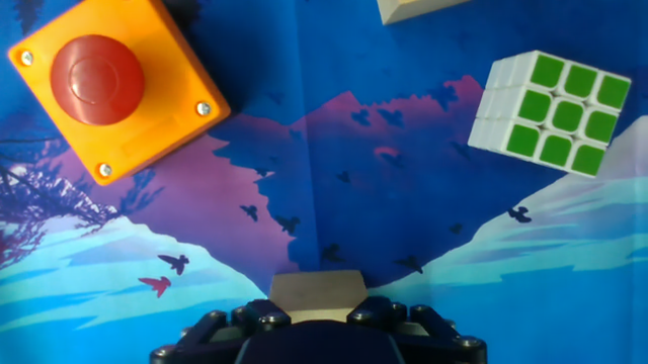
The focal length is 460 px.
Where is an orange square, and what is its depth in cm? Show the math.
Location: (123, 146)
Edges: (56, 123), (184, 40)
Span in the image = sqrt((184 - 56)^2 + (123 - 40)^2) = 153 px
Physical span ≈ 7.4 cm
Distance from the camera = focal length * physical span / span in the image = 460 * 7.4 / 153 = 22.2 cm
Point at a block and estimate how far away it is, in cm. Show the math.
Location: (550, 110)
Edges: (483, 92), (612, 130)
Span in the image = sqrt((612 - 483)^2 + (130 - 92)^2) = 134 px
Physical span ≈ 7.4 cm
Distance from the camera = focal length * physical span / span in the image = 460 * 7.4 / 134 = 25.4 cm
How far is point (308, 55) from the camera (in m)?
0.285
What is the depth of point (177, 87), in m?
0.225
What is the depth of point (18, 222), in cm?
29.3
